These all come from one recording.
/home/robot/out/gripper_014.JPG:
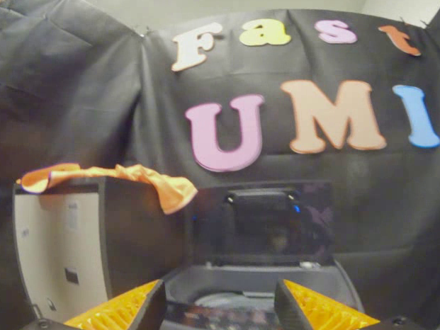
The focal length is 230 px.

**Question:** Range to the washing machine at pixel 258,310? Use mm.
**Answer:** 279

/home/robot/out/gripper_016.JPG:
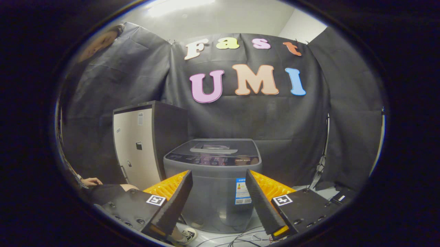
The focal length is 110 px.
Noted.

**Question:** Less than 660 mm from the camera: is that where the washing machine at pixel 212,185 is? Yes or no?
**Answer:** yes

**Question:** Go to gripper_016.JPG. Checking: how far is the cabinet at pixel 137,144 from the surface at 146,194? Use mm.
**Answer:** 442

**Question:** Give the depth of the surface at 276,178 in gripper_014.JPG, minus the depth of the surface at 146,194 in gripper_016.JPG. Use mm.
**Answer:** 658

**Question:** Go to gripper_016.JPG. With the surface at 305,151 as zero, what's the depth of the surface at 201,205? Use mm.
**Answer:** -360

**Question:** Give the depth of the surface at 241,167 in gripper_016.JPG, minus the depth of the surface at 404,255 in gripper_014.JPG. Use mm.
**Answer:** -185

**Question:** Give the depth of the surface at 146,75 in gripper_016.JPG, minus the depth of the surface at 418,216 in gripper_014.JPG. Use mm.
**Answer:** 169

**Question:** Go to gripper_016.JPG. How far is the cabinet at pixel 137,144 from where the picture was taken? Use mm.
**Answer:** 382

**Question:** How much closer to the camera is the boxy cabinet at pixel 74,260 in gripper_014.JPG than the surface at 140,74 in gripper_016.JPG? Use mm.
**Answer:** 345

